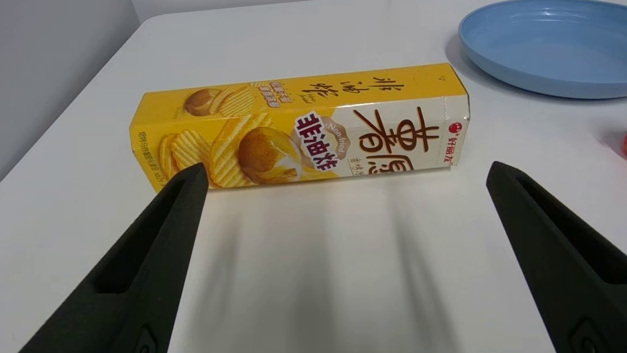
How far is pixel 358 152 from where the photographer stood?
245 mm

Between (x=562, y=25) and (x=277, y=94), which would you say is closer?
(x=277, y=94)

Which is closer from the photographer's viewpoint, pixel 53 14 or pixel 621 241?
pixel 621 241

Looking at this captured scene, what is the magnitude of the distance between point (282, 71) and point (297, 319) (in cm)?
28.4

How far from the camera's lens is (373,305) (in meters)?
0.190

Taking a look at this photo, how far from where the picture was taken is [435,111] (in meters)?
0.227

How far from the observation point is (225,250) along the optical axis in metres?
0.227

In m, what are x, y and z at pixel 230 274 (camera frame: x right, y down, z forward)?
(-0.048, 0.056, 0.214)

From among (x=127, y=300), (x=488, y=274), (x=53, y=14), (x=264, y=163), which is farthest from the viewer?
(x=53, y=14)

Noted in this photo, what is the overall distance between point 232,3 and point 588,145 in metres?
0.519

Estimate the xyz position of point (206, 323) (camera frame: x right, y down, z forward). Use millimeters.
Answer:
(-56, 77, 192)

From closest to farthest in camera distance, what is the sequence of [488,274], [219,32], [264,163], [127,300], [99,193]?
[127,300] → [488,274] → [264,163] → [99,193] → [219,32]

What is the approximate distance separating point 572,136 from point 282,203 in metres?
0.227

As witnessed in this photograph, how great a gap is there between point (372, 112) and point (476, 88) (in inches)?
6.67

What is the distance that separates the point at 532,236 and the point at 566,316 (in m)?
0.021

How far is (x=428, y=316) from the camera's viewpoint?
0.182 metres

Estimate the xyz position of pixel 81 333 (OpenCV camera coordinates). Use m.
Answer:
(-0.041, 0.027, 0.065)

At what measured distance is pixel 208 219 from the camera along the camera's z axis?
9.78 inches

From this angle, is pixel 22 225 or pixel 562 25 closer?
pixel 22 225

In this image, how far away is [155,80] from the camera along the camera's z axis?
416mm

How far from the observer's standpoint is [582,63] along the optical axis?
13.96 inches

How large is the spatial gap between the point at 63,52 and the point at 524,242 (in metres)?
0.474

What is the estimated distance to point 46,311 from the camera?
0.207m
